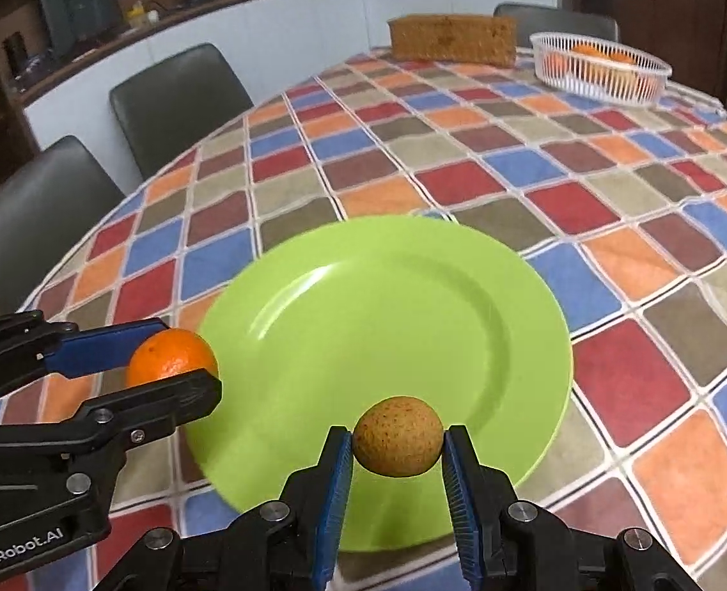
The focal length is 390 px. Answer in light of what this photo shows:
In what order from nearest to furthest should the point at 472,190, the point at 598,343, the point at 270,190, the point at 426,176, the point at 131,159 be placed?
the point at 598,343
the point at 472,190
the point at 426,176
the point at 270,190
the point at 131,159

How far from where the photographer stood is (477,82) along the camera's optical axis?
571 mm

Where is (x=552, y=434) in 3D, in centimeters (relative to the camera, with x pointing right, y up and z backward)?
(8.4, -6.1, -15.4)

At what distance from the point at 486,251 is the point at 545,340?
0.077 m

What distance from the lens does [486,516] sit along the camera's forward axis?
68mm

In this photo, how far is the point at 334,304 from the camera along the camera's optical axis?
0.828ft

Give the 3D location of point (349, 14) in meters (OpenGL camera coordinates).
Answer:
(-0.094, 1.280, -1.460)

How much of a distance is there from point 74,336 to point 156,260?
0.771 ft

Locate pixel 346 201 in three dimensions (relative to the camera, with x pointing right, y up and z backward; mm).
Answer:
(-16, 85, -348)

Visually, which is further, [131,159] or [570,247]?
[131,159]

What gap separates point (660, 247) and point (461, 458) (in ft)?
0.920

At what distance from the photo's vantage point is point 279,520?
7.0 centimetres

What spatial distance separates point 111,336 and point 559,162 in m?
0.403

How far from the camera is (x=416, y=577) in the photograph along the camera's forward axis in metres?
0.139

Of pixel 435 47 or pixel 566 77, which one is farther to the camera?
pixel 435 47

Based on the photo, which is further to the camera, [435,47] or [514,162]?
[435,47]

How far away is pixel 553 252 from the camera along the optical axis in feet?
0.864

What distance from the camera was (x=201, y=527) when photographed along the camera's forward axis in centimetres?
16.7

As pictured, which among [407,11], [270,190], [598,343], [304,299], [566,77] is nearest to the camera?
[598,343]

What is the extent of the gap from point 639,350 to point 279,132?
503 mm

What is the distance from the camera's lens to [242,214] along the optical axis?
36.7cm

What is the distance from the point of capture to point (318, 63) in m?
1.409

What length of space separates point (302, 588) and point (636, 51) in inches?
35.17
